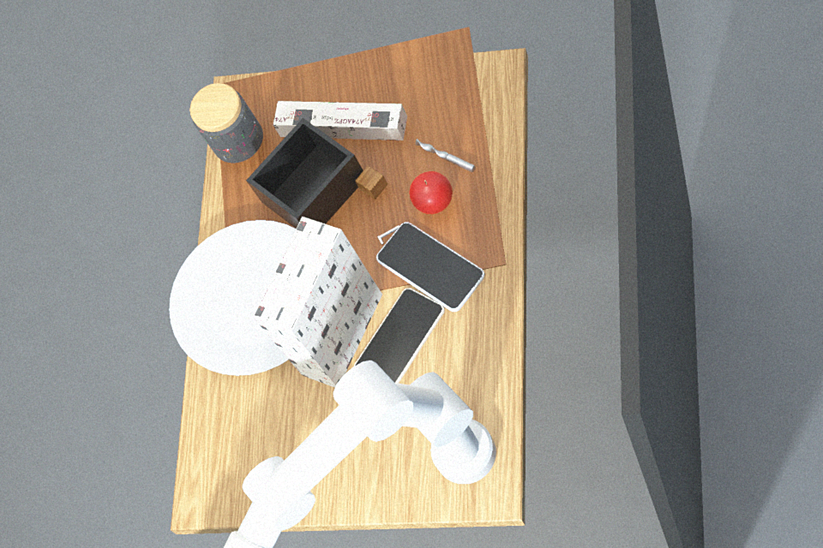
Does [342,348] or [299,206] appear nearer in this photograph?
[342,348]

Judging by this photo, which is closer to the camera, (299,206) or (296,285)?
(296,285)

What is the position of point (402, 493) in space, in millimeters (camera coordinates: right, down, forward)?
(-12, 305, 2227)

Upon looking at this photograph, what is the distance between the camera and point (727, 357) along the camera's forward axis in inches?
113.49

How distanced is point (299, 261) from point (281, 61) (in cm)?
129.6

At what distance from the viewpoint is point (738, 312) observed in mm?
2912

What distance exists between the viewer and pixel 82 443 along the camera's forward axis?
3.112 metres

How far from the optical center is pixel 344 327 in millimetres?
2261

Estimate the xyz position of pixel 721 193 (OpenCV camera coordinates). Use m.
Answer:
(0.581, -0.150, 3.012)

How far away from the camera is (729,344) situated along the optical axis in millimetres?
2891

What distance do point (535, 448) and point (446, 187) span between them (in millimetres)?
725

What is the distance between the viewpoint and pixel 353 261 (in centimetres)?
222.1

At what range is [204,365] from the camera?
235.1 centimetres

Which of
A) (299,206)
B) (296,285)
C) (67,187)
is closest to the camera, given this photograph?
(296,285)

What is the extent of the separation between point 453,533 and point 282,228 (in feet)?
2.462

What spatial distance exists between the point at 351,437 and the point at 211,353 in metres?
0.492

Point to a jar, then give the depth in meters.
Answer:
(226, 122), 2.400 meters

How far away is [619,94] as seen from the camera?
187.4 centimetres
